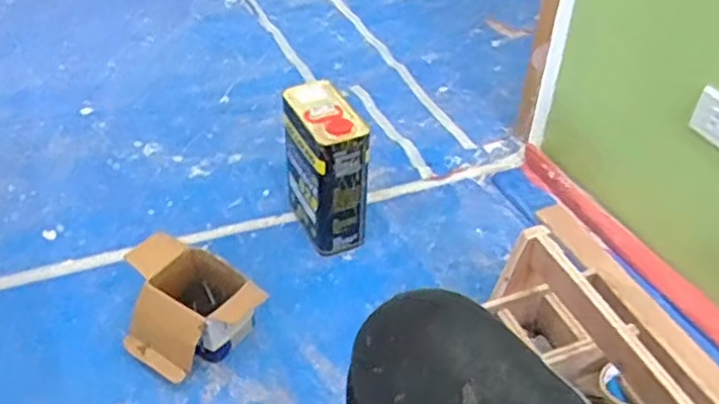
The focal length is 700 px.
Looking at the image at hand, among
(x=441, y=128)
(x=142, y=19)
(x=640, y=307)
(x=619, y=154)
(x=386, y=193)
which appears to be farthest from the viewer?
(x=142, y=19)

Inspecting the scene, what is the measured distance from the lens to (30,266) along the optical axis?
1.131 metres

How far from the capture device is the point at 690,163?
1096mm

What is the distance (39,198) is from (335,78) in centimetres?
67.4

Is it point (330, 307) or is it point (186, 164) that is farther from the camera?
point (186, 164)

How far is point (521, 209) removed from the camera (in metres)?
1.282

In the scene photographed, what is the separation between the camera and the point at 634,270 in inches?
44.77

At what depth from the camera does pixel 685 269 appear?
1235 mm

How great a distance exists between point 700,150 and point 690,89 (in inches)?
4.16

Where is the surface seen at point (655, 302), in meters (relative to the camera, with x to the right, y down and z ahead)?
(0.459, 0.156, 1.079)

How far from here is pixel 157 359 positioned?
3.180 ft

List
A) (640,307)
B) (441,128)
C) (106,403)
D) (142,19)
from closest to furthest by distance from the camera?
(106,403), (640,307), (441,128), (142,19)

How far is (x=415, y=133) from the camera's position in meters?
1.441

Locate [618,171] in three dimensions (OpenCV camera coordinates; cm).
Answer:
(44.1, -5.3, 118.5)

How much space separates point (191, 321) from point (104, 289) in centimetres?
21.7

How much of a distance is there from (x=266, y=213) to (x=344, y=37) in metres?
0.617

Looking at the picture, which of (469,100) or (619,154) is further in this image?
(469,100)

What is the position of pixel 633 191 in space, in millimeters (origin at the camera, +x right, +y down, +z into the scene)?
(469, -18, 1190)

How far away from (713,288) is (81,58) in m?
1.398

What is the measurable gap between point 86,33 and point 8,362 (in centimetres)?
97.5

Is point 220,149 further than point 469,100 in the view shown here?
No

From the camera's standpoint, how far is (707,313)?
1.057 m

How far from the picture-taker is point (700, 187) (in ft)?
3.674
